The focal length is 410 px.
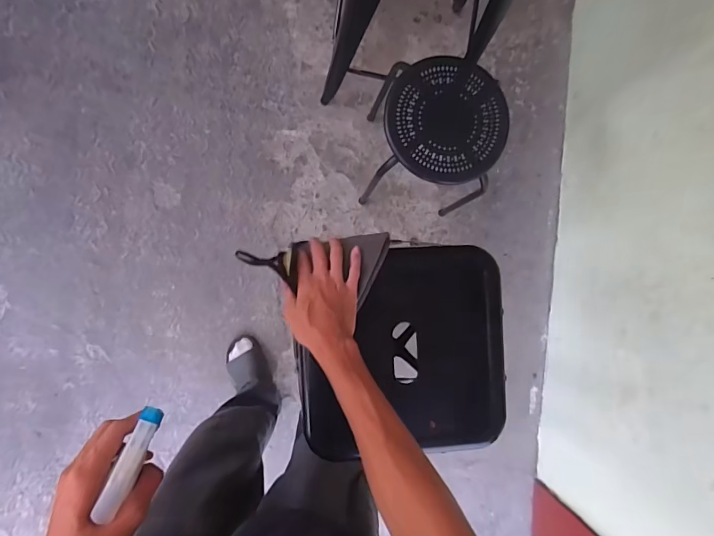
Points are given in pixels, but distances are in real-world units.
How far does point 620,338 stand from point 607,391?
14.9 centimetres

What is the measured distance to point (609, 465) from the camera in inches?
43.37

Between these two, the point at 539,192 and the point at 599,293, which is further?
the point at 539,192

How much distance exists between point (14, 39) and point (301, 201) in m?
0.951

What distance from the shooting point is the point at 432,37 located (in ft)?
4.467

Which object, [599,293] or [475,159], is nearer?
[475,159]

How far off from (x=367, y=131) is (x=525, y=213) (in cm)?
59.8

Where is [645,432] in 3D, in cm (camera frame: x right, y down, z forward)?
(69.4, 39.5, 99.7)

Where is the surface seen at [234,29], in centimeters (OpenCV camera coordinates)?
(-37.9, -73.9, 128.3)

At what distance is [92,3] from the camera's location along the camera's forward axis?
123.3 centimetres

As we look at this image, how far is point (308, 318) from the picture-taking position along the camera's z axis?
528 mm

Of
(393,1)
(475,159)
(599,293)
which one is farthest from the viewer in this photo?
(393,1)

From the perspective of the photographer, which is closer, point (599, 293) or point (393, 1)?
point (599, 293)

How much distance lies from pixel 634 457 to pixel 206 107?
152.2cm

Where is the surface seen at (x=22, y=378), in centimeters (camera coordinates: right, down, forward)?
(-98.2, 32.5, 121.5)

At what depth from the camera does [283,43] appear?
1304 mm

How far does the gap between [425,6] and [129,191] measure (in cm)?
111.3

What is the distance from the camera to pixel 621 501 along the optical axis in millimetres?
1065

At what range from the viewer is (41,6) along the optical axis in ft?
3.990

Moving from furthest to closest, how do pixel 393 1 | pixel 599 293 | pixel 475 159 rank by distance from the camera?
pixel 393 1, pixel 599 293, pixel 475 159

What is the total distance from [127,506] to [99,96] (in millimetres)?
1264

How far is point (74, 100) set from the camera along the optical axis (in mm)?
1227

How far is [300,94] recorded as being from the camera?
4.306ft
